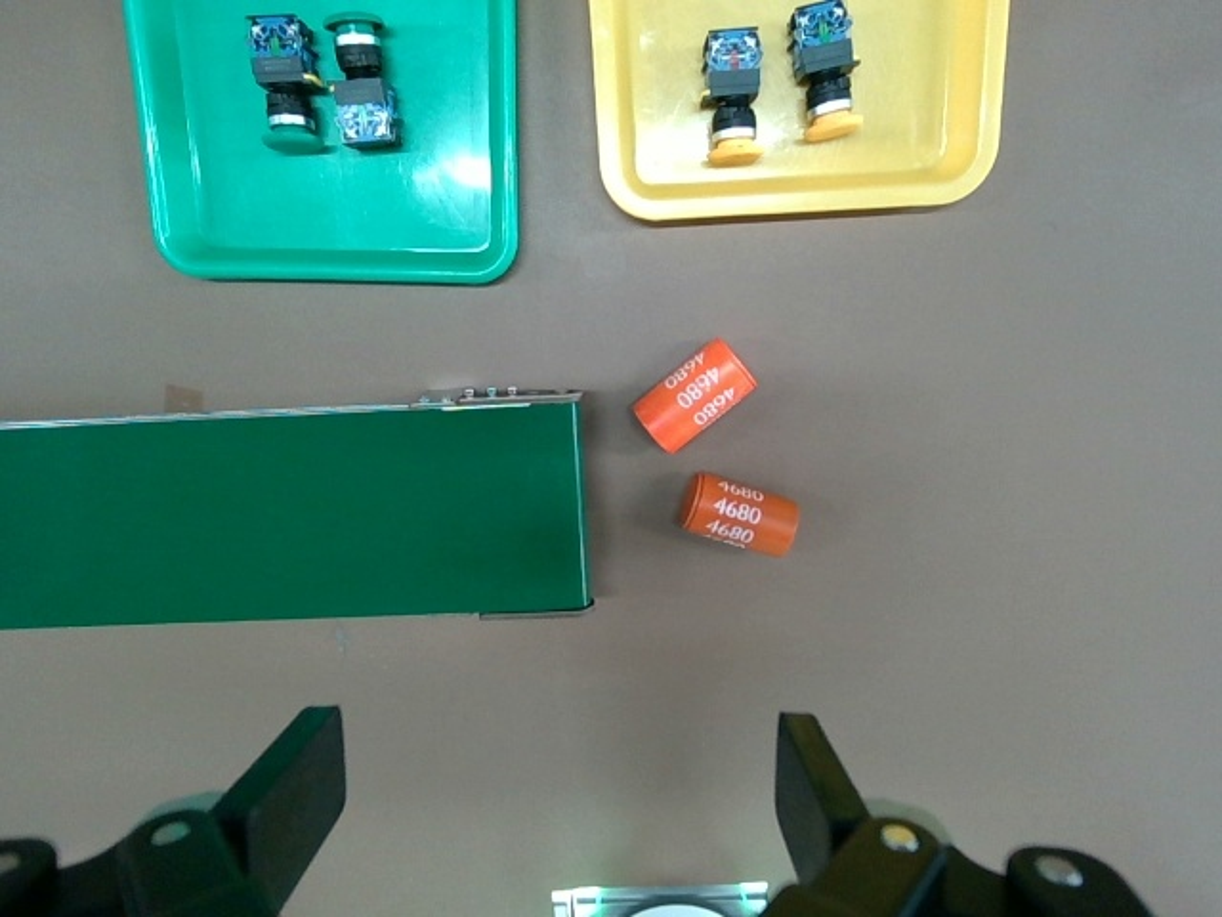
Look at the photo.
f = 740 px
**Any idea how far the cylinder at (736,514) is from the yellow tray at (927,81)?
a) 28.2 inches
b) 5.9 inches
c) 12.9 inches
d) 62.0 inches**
c

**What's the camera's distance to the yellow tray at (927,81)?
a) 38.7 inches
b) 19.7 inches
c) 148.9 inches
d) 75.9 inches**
b

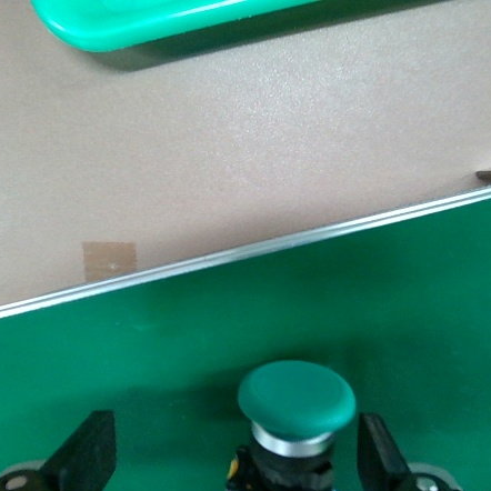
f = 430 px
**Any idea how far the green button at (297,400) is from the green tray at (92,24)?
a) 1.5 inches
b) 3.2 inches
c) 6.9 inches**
c

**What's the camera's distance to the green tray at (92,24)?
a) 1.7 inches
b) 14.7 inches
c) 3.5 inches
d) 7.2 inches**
d

